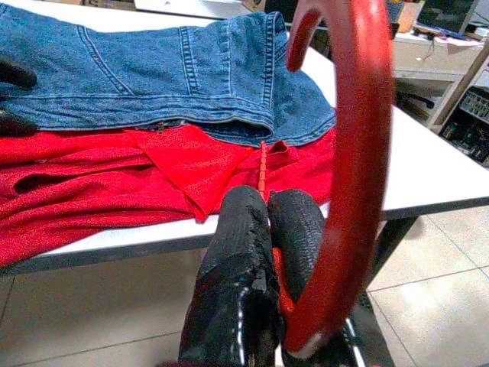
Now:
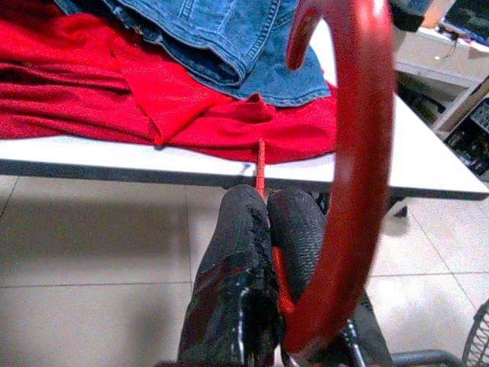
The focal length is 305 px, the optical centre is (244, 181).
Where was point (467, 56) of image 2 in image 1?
[447, 53]
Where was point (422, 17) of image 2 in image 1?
[397, 24]
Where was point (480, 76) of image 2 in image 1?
[463, 68]
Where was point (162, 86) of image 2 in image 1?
[184, 152]
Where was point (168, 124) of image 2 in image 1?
[204, 194]
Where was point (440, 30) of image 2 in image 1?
[415, 33]
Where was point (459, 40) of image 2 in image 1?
[435, 38]
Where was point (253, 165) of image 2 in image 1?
hidden
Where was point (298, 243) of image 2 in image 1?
on the gripper
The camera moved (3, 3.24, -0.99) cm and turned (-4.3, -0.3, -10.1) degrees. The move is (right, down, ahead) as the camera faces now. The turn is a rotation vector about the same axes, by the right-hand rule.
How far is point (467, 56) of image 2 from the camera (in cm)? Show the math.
Match in image 1: (447, 53)
Lens distortion: small
With the camera's turn undone = (447, 53) rotated by (4.3, 0.3, 10.1) degrees = (478, 64)
Disparity in x = 478 - 467 = 11 px
Pixels from centre = 478 - 244 = 234 px
Depth = (focal length * move right - pixels from centre * move ahead) / disparity = (305 * 3 - 234 * (-0.99)) / 11 = (915 - (-231.66)) / 11 = 1146.66 / 11 = 104.2 cm
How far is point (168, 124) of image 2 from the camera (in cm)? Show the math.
Match in image 1: (204, 194)
Lens distortion: small
With the camera's turn undone = (204, 194) rotated by (4.3, 0.3, 10.1) degrees = (206, 164)
Disparity in y = 164 - 124 = 40 px
Pixels from centre = 164 - 181 = -17 px
Depth = (focal length * move down - pixels from centre * move ahead) / disparity = (305 * 3.24 - (-17) * (-0.99)) / 40 = (988.2 - 16.83) / 40 = 971.37 / 40 = 24.3 cm
